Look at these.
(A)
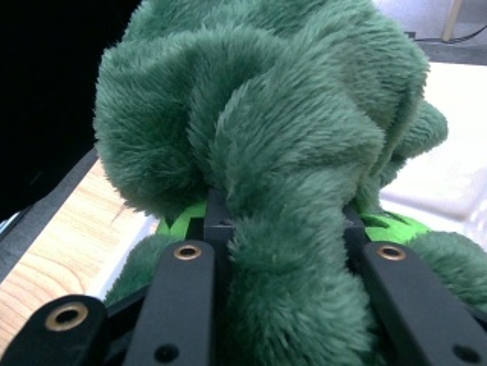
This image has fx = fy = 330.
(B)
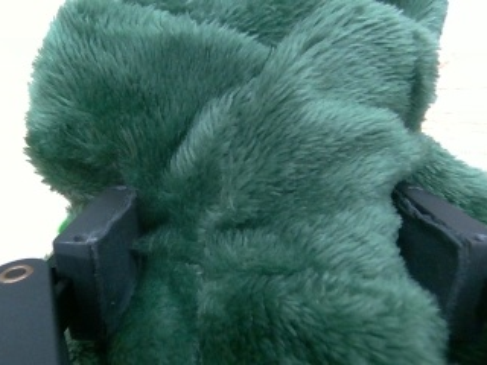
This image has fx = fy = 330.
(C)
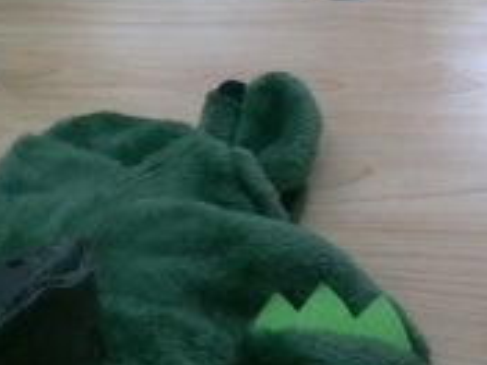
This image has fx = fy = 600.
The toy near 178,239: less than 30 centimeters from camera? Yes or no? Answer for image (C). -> Yes
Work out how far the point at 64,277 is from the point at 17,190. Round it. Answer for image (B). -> Close to 7 centimeters.
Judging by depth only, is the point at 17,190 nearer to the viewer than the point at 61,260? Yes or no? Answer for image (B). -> No
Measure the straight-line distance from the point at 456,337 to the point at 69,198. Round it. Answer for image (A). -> I get 37 centimeters.
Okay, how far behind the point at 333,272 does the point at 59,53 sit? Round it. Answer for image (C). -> Depth difference is 18 centimeters.
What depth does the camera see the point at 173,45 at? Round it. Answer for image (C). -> About 36 centimeters.
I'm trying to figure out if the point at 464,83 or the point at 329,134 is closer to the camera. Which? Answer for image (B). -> The nearer one is the point at 329,134.
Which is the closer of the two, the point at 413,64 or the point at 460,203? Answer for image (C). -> Should be the point at 460,203.
